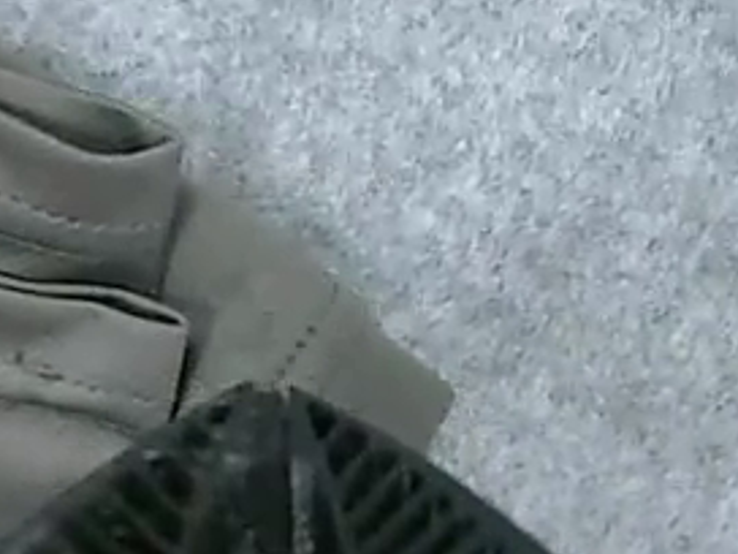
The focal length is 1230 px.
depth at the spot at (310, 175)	0.197 m
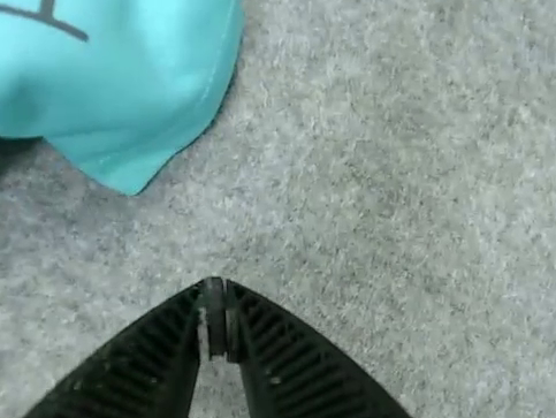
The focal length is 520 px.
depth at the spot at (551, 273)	0.205 m
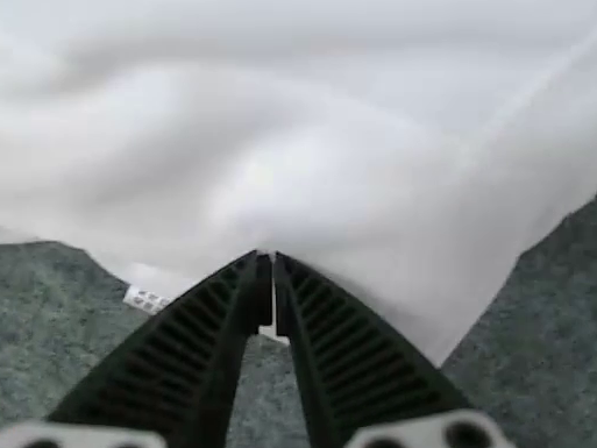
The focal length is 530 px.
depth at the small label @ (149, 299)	0.162 m
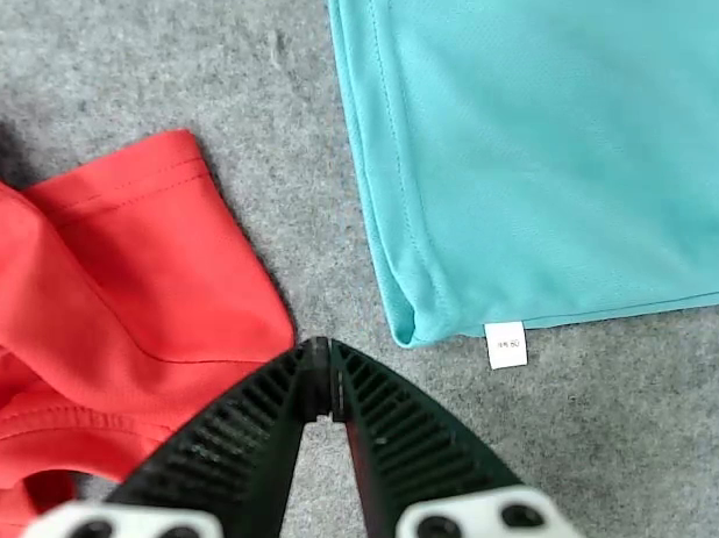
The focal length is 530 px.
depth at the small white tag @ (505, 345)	0.214 m
